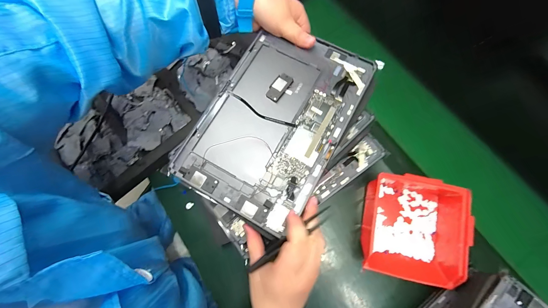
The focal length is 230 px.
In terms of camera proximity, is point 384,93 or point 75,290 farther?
point 384,93

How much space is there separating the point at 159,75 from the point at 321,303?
0.485m

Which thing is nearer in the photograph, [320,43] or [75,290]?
[75,290]

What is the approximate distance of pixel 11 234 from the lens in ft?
0.448

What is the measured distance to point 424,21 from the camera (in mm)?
590

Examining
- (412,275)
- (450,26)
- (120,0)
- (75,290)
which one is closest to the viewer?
(75,290)

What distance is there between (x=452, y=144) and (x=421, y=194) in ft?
0.378

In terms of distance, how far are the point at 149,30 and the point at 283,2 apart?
0.169m

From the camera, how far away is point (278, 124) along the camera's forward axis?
11.73 inches

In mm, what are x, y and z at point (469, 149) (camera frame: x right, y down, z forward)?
(331, -8, 394)

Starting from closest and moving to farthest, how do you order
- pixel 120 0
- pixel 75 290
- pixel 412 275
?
pixel 75 290, pixel 120 0, pixel 412 275

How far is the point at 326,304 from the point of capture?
34.6 centimetres

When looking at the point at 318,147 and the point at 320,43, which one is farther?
the point at 320,43

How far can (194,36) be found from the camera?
28.6 cm

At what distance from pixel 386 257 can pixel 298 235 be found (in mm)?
195

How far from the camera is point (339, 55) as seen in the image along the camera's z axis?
1.049 ft

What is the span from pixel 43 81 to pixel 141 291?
8.38 inches

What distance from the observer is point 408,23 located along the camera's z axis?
0.605 metres

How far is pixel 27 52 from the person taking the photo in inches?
7.97

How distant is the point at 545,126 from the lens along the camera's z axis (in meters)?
0.432

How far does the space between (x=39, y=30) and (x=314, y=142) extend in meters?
0.297

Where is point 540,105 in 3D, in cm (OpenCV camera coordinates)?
(49.5, -9.1, 43.3)

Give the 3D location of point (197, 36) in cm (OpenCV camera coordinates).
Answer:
(-9.5, -14.5, 28.8)
